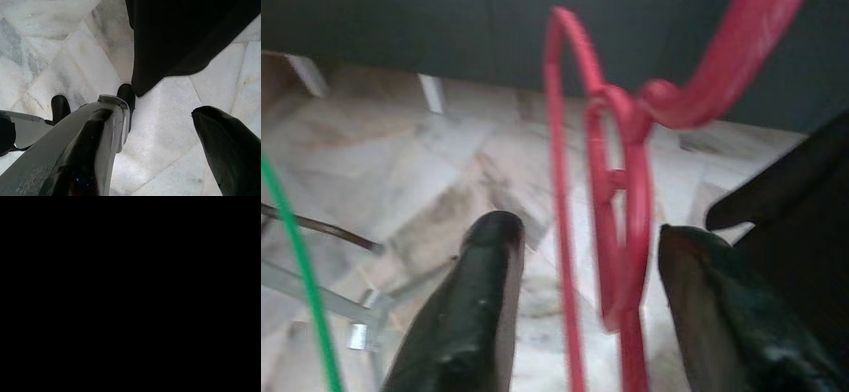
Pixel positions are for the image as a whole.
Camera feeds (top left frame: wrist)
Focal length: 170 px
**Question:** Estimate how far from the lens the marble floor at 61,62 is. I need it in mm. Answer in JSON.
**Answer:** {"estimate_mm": 642}

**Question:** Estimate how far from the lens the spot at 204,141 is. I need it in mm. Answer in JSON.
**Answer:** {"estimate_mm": 91}

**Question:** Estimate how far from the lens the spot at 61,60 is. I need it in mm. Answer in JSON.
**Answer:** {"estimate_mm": 641}

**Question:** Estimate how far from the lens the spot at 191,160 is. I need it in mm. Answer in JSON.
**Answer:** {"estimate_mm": 628}

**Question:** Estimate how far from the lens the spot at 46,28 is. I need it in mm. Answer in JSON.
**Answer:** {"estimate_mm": 636}

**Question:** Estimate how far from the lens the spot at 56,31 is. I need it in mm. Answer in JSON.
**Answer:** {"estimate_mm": 633}

